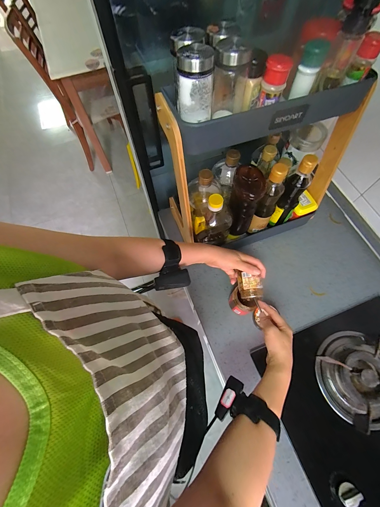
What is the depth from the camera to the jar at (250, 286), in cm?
50.3
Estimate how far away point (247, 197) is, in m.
0.529
